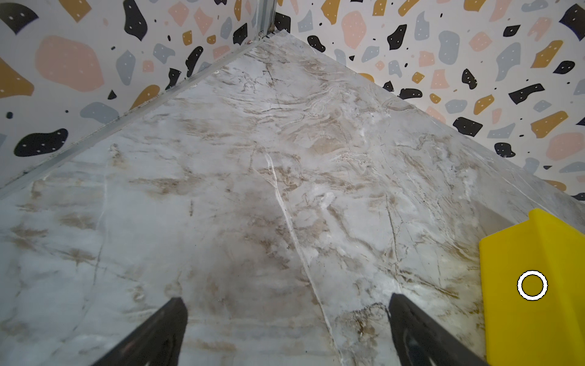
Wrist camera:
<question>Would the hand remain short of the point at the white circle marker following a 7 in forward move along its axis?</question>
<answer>no</answer>
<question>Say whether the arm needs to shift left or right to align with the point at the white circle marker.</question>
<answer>right</answer>
